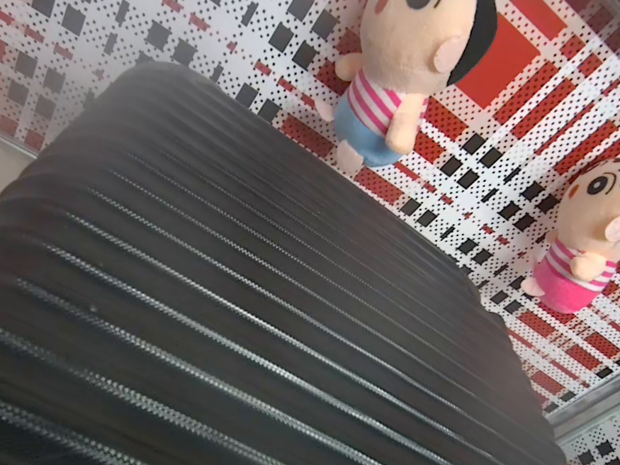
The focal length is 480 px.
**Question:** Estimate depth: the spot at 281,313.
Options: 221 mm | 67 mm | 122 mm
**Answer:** 221 mm

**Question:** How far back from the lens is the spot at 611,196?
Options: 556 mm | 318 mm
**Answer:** 556 mm

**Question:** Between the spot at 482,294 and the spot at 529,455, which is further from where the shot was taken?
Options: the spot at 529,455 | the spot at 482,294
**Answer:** the spot at 482,294

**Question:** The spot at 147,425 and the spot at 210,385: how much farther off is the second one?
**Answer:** 28 mm

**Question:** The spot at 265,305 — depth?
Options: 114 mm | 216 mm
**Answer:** 216 mm

